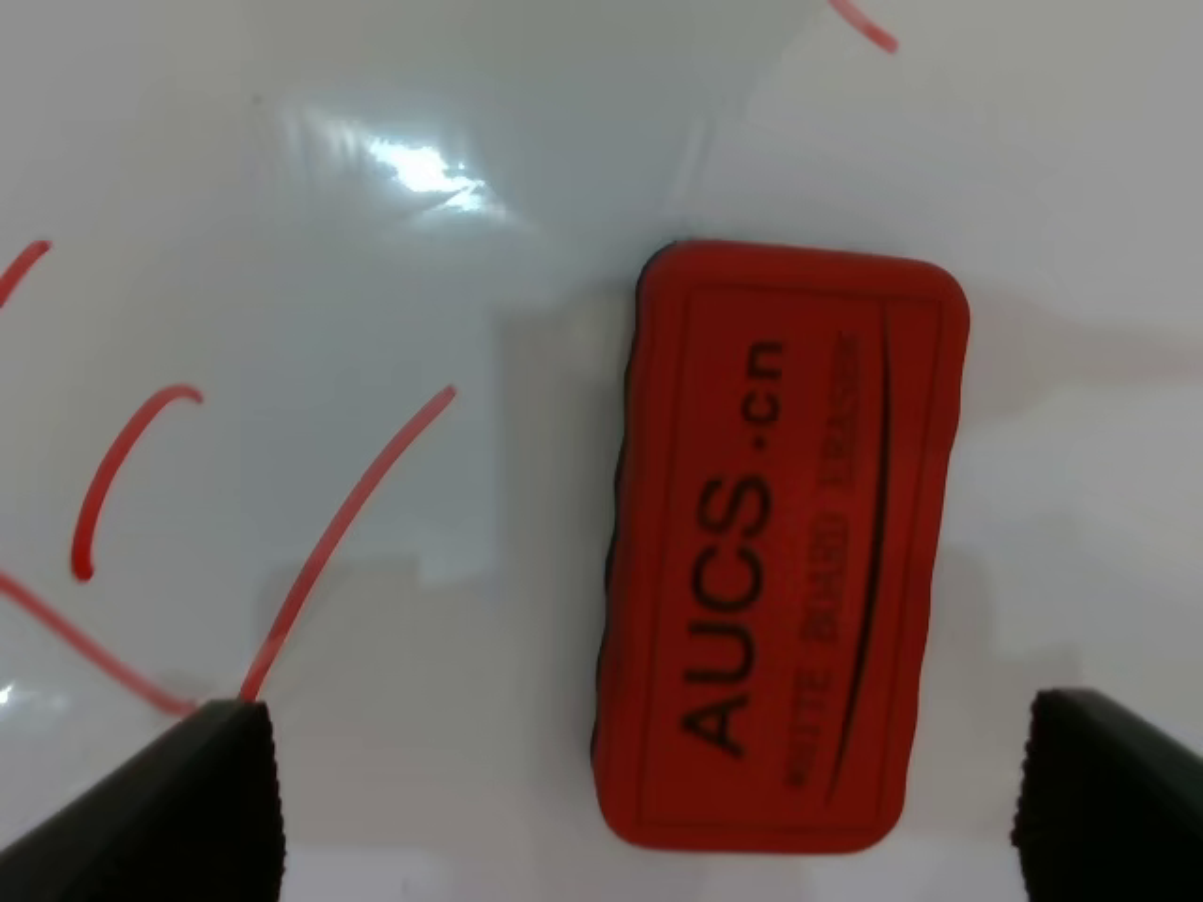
Find the short red stroke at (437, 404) in the camera frame (x right, y down, z forward) and report its coordinates in centimetres.

(-3.0, -0.7, 21.2)

Roughly where is the eraser relative to the camera, in centimetres? Use x right, y down, z forward for the axes and give x, y, z.

(3.4, -1.2, 19.7)

